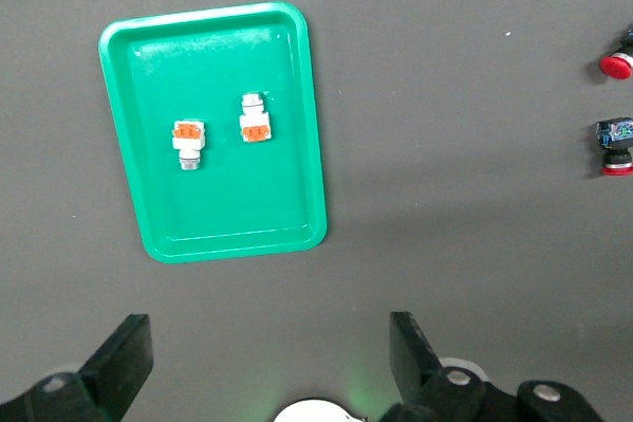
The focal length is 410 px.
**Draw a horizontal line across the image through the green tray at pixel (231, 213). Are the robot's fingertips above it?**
no

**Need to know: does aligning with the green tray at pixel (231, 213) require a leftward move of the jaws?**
yes

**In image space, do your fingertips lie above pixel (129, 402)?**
yes

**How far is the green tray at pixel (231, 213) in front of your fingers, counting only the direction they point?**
43.4 cm

